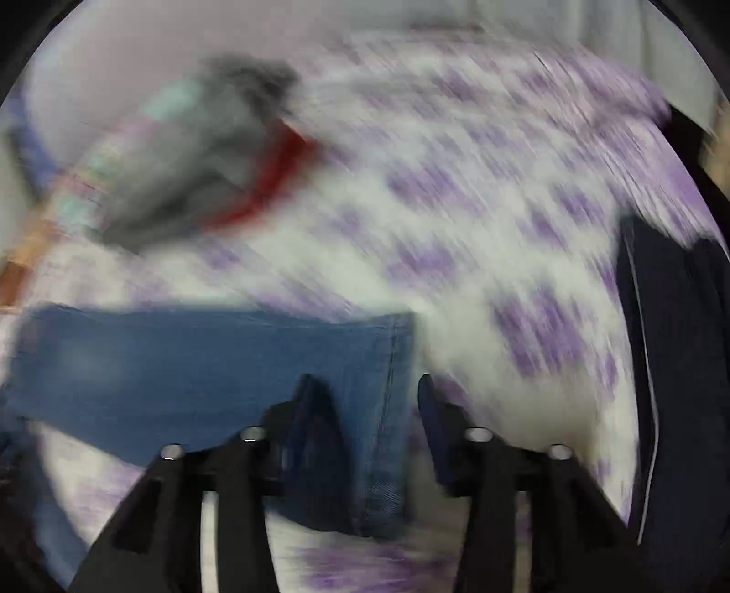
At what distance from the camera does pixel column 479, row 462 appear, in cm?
Roughly 6.4 centimeters
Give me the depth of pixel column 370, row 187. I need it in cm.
Roughly 22.3 centimeters
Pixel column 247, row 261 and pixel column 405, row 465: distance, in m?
Roughly 0.169 meters
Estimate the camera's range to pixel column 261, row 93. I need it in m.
Roughly 0.148 meters
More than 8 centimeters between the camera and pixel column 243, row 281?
Yes
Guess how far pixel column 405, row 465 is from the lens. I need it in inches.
Roughly 4.4 inches
